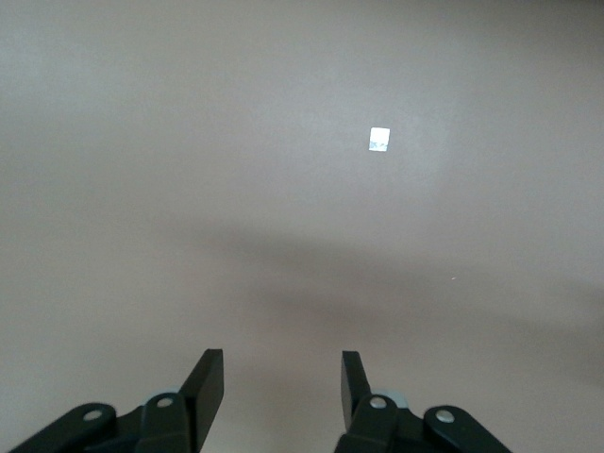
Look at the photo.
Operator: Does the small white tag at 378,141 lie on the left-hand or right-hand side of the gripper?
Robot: Right, no doubt.
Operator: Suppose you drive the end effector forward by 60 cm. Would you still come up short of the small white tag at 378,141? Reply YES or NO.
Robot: NO.
